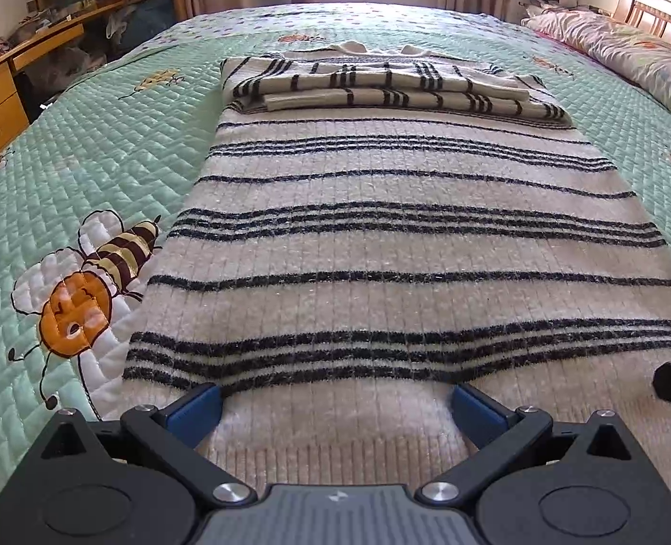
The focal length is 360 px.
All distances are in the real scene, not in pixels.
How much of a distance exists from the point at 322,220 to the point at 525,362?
13.0 cm

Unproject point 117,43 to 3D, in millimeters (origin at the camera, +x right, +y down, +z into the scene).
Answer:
(-1244, -1361, 1449)

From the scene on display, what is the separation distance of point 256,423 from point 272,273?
74 millimetres

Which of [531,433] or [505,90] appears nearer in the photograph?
[531,433]

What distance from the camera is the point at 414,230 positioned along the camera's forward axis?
0.640 ft

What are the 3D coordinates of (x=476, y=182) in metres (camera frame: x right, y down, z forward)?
(0.097, -0.064, 0.229)

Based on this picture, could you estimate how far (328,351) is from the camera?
0.483 feet

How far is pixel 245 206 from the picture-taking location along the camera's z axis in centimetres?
21.0

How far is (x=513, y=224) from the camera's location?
0.203 metres

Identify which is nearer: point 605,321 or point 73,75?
point 605,321

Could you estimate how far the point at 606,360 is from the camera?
5.50 inches

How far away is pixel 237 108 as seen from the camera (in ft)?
1.029

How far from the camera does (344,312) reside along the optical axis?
0.524 feet

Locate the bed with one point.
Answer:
(95, 167)

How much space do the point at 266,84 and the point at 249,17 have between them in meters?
0.975

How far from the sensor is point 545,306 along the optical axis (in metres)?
0.162

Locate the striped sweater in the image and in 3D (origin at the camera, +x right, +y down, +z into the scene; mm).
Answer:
(404, 243), at (37, -16, 189)

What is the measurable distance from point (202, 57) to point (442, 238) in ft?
2.007
